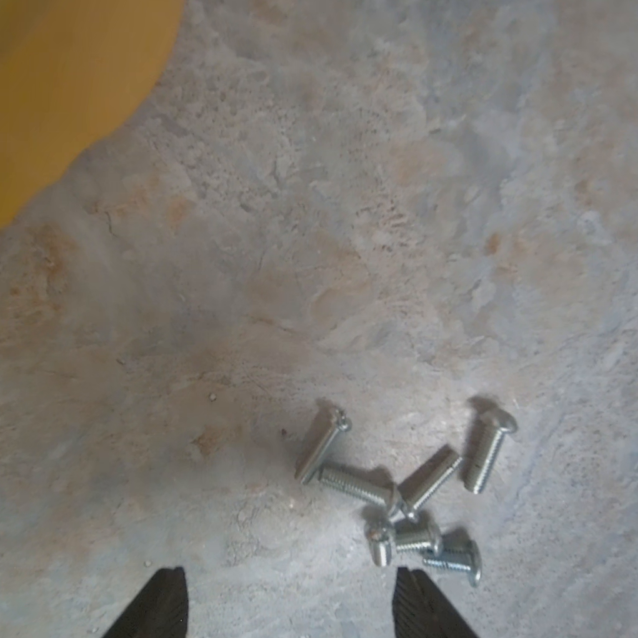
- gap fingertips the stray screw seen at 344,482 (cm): 3
